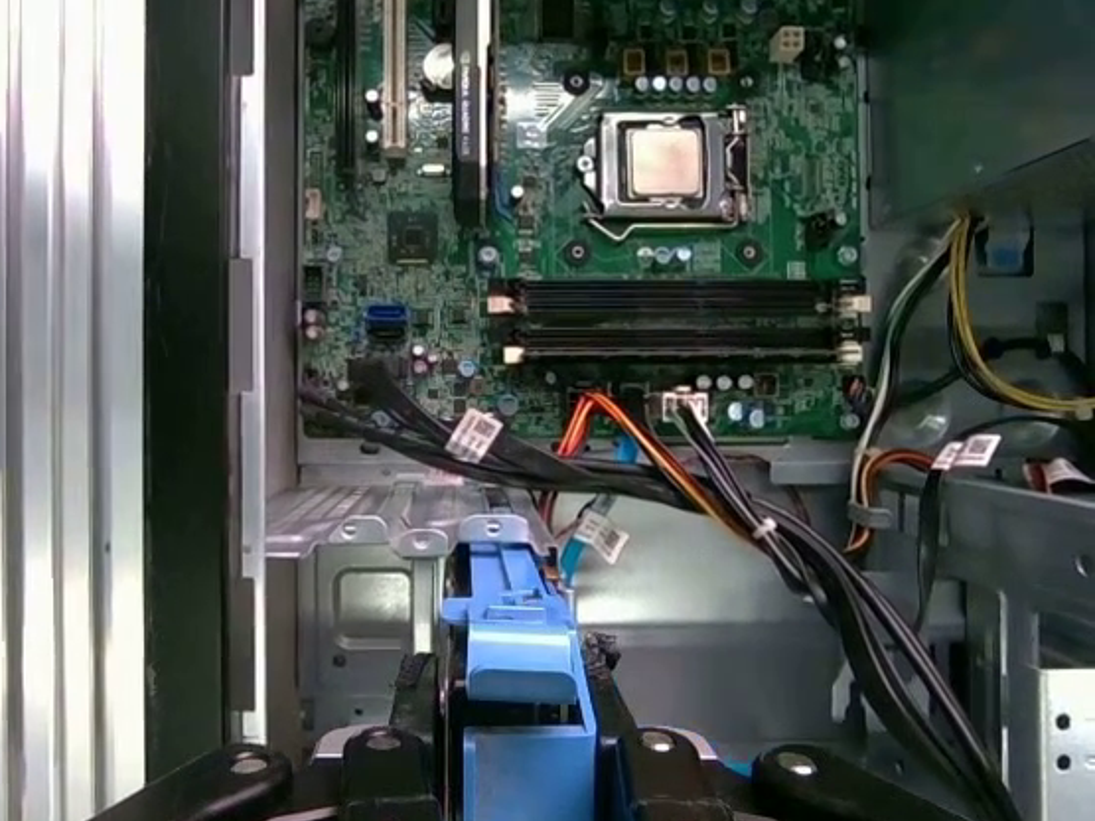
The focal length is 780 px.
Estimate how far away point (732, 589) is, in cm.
35.4
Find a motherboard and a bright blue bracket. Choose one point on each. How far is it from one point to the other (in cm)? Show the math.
Motherboard: pixel (579, 131), depth ≈ 33.8 cm
Bright blue bracket: pixel (527, 772), depth ≈ 11.6 cm
Difference across the image ≈ 17.2 cm
Depth difference = 33.8 − 11.6 = 22.2 cm
Straight-line distance = √(difference across the image² + depth difference²) = √(17.2² + 22.2²) = 28.1 cm
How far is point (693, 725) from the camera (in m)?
0.353
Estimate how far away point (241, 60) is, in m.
0.186
